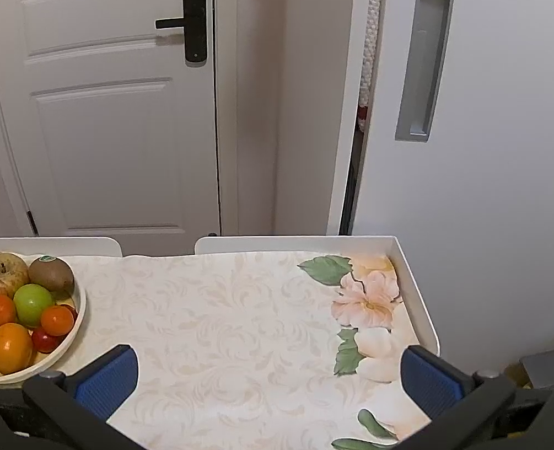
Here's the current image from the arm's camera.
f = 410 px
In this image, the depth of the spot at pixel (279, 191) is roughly 128.2 centimetres.
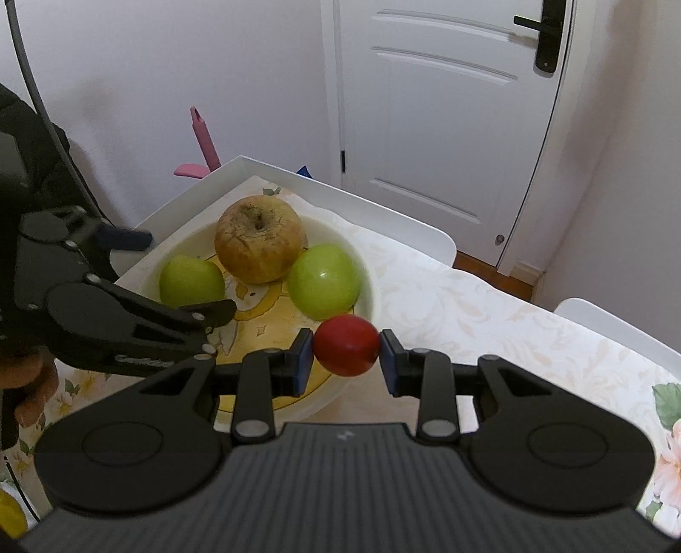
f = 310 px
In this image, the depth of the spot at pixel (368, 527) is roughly 3.3 centimetres.
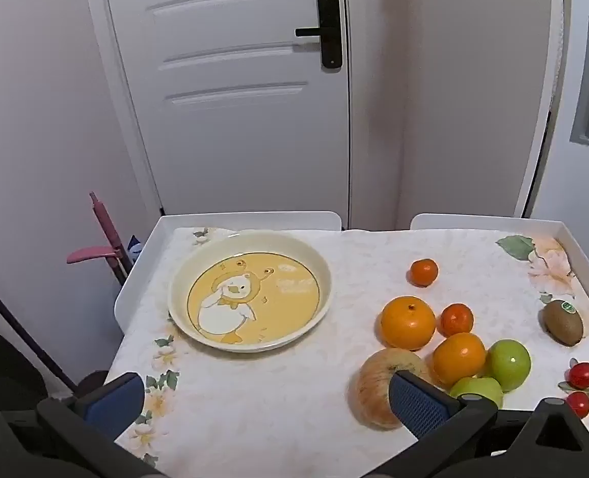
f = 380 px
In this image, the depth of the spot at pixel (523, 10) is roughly 40.1 centimetres.
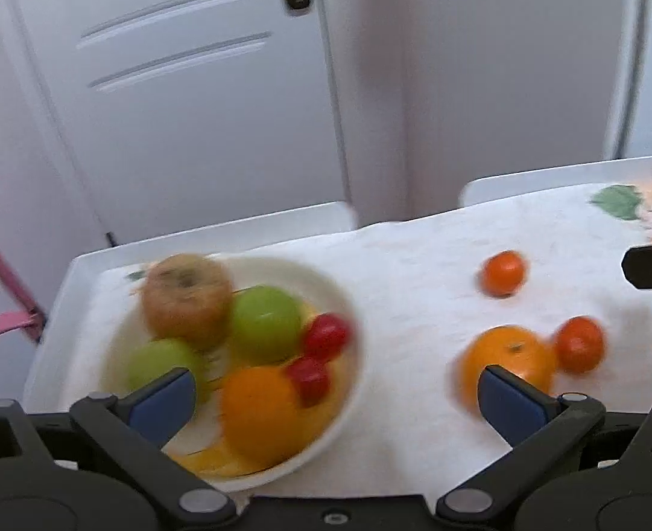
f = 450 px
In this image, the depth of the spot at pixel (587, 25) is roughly 36.1 centimetres.
